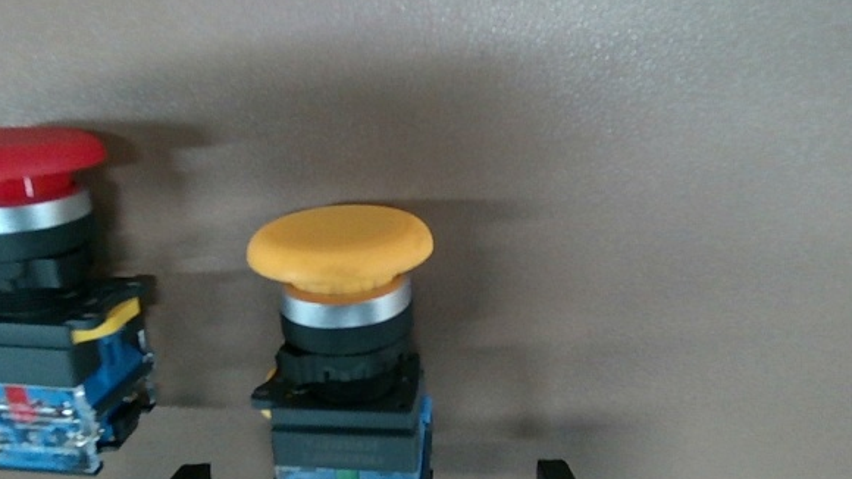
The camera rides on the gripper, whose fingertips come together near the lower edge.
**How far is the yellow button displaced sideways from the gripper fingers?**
0.6 cm left

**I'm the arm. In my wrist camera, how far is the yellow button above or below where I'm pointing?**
6.8 cm up

